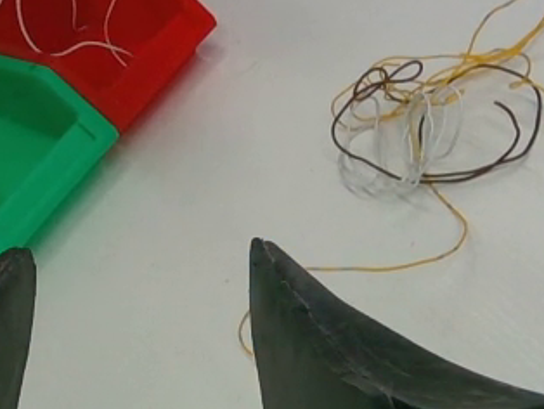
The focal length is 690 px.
* **how much farther the spot at 64,200 is than the spot at 54,350:** 3.2 inches.
* **how much farther the spot at 406,61 is than the spot at 288,349:** 14.3 inches.
* **greater camera distance (the spot at 501,33, the spot at 437,217):** The spot at 501,33.
* **viewer distance to the spot at 428,151:** 16.3 inches.
* **Distance (the spot at 54,350, the spot at 501,33):** 13.5 inches.
* **3D dist the spot at 437,217 to the spot at 64,200:** 10.0 inches.
